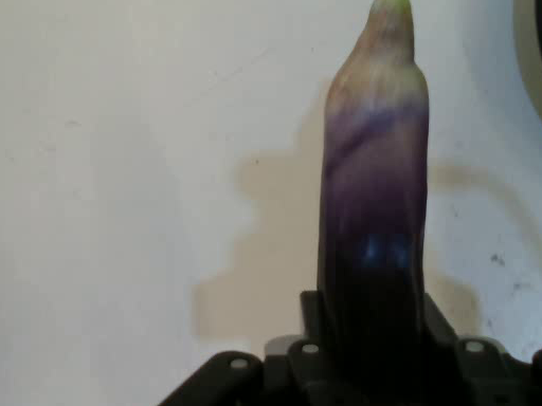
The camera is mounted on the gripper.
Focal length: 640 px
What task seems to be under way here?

Grasping a vegetable

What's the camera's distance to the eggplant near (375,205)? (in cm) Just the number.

15.4

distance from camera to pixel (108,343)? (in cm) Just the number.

35.9

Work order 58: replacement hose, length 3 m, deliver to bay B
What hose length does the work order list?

3 m

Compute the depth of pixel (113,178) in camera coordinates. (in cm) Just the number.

37.2

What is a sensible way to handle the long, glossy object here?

Hold it gently around the middle so its smooth skin isn't bruised.

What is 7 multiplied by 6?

42

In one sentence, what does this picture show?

A slim purple eggplant with a pale top sits at the black fingers of a gripper, above a white surface with some dark specks.

